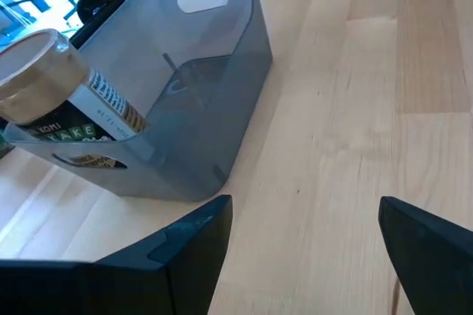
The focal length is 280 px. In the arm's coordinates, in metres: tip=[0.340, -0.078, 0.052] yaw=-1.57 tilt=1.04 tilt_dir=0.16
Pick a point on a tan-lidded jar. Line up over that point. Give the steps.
Tan-lidded jar: pixel (38, 74)
Where the gripper would land: (321, 264)
Error right in the image ≈ -0.130 m
Error up in the image ≈ 0.077 m
Image right, in the arm's axes = (cos(yaw), sin(yaw)) = (cos(-1.57), sin(-1.57)) = (0.001, -1.000)
Image up, in the arm's axes = (-sin(yaw), cos(yaw)) = (1.000, 0.001)
Move = error right · image right + error up · image up = -0.130 · (0.001, -1.000) + 0.077 · (1.000, 0.001) = (0.077, 0.130) m
Goal = tip + move = (0.340, -0.078) + (0.077, 0.130) = (0.417, 0.052) m
Length of the move = √(0.077² + 0.130²) = 0.151 m
Already lined up (within 0.02 m)? 0.151 ≥ 0.02, so no
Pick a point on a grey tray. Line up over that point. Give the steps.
Grey tray: pixel (200, 114)
Where the gripper would land: (321, 264)
Error right in the image ≈ -0.058 m
Error up in the image ≈ 0.077 m
Image right, in the arm's axes = (cos(yaw), sin(yaw)) = (cos(-1.57), sin(-1.57)) = (0.001, -1.000)
Image up, in the arm's axes = (-sin(yaw), cos(yaw)) = (1.000, 0.001)
Move = error right · image right + error up · image up = -0.058 · (0.001, -1.000) + 0.077 · (1.000, 0.001) = (0.077, 0.058) m
Goal = tip + move = (0.340, -0.078) + (0.077, 0.058) = (0.417, -0.020) m
Length of the move = √(0.077² + 0.058²) = 0.096 m
Already lined up (within 0.02 m)? 0.096 ≥ 0.02, so no
